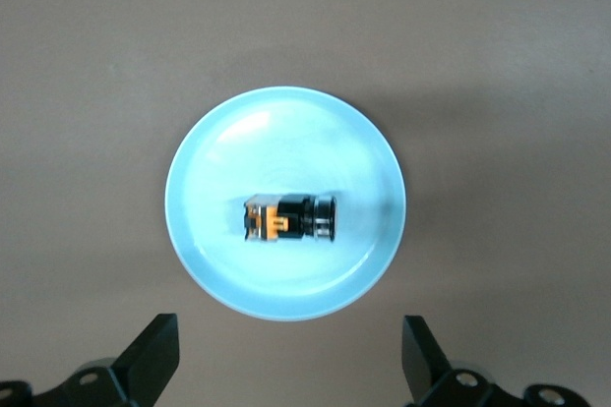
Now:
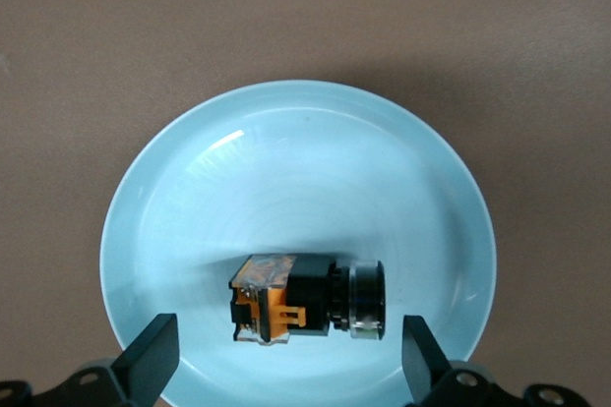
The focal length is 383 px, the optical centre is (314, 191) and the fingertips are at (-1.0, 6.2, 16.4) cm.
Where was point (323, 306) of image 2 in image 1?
[298, 220]
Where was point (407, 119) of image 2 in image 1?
[356, 114]
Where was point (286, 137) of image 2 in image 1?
[282, 121]
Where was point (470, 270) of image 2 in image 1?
[392, 210]
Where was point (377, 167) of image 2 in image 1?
[338, 143]
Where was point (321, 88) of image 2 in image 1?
[303, 92]
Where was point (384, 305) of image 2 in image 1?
[333, 221]
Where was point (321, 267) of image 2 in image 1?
[298, 198]
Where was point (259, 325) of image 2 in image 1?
[260, 230]
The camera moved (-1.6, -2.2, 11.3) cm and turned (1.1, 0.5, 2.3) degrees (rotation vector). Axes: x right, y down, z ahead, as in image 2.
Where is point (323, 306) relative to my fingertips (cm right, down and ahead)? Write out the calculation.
In image 1: (298, 220)
Lens distortion: small
With the camera's turn undone = (298, 220) rotated by (-1.1, -0.5, -2.3) degrees = (296, 228)
Disparity in y = 228 - 306 = -78 px
Pixels from centre = 228 - 191 = 37 px
Depth = (focal length × move down - pixels from centre × move ahead) / disparity = (383 × (-2.2) - 37 × 11.3) / (-78) = (-842.6 - 418.1) / (-78) = -1260.7 / (-78) = 16.2 cm
Right of the camera = (x - centre x) × depth / focal length = (323 - 314) × 16.2 / 383 = 0.4 cm
Down from the camera = (y - centre y) × depth / focal length = (306 - 191) × 16.2 / 383 = 4.9 cm
Offset = (right, down, depth) - fingertips = (0.4, 4.9, 16.2) - (-1.0, 6.2, 16.4) = (1.4, -1.3, -0.2) cm
Between the fingers? maybe
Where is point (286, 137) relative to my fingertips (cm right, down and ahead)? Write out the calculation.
In image 1: (282, 121)
Lens distortion: small, but the parallax is too slight for a reliable depth
Depth ≈ 17.6 cm
Right of the camera = (x - centre x) × depth / focal length = (286 - 314) × 17.6 / 383 = -1.3 cm
Down from the camera = (y - centre y) × depth / focal length = (137 - 191) × 17.6 / 383 = -2.5 cm
Offset = (right, down, depth) - fingertips = (-1.3, -2.5, 17.6) - (-1.0, 6.2, 16.4) = (-0.3, -8.7, 1.2) cm
Between the fingers? no
